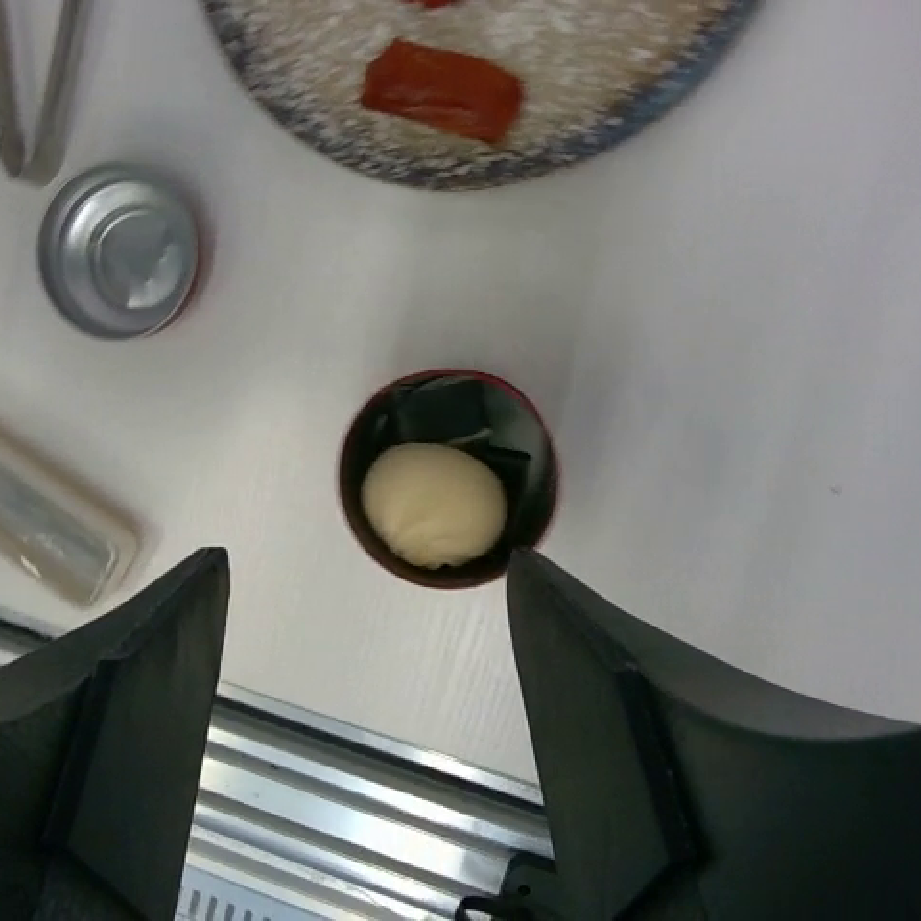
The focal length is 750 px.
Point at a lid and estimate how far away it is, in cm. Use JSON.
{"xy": [118, 238], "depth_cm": 40.1}
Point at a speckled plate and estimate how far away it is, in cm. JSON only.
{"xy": [603, 66], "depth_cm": 33.9}
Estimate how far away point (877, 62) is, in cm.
32.5
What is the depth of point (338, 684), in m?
0.405
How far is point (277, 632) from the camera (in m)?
0.409
